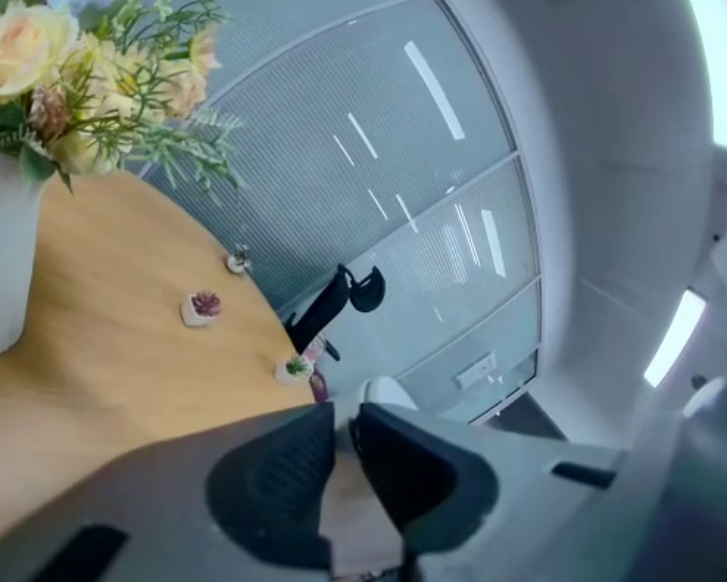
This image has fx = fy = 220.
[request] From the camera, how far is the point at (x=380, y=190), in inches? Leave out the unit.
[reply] 42.6
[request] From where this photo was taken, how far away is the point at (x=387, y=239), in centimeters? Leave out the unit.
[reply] 121.5
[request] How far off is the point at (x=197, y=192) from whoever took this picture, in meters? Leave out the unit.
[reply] 0.849
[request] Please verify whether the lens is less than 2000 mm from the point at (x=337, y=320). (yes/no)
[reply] Yes
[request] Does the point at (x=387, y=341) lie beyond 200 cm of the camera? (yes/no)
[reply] No
